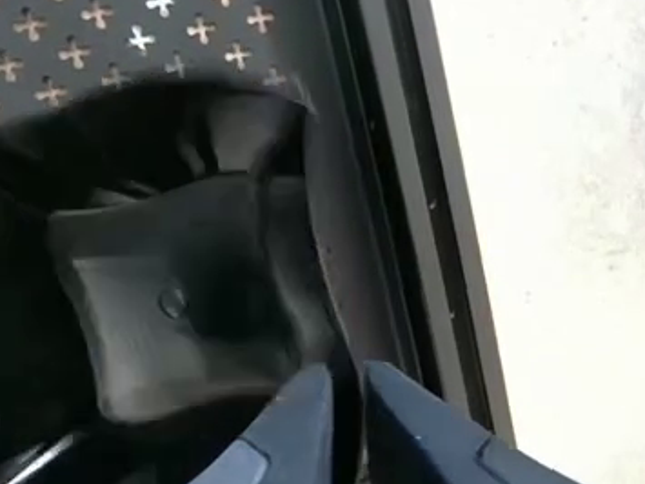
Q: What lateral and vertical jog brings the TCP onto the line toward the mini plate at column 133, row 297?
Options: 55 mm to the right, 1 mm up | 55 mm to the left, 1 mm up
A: 55 mm to the left, 1 mm up
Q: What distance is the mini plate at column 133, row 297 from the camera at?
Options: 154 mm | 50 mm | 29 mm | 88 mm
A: 154 mm
